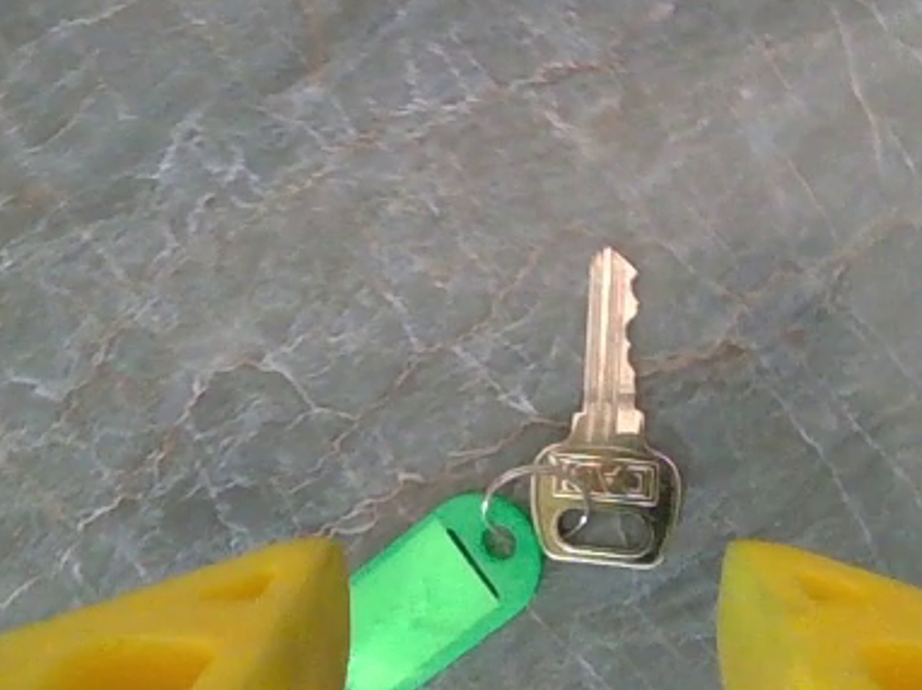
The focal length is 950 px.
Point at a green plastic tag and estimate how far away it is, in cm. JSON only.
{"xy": [438, 592], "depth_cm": 15.9}
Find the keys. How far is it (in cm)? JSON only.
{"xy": [604, 382], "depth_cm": 16.0}
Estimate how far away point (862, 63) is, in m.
0.15
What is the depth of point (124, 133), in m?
0.18
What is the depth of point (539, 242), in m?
0.17
